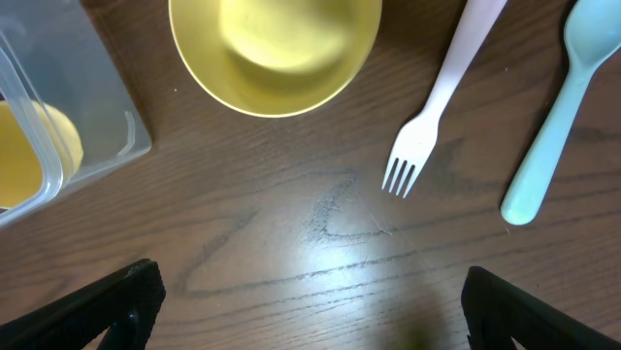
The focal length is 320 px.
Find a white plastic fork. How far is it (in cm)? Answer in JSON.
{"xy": [417, 137], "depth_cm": 21.4}
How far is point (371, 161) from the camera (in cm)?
22.7
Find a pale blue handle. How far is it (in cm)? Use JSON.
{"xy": [525, 194], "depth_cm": 21.0}
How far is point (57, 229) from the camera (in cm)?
28.2
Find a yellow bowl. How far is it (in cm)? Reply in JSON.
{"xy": [275, 52], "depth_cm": 21.8}
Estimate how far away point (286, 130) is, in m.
0.231
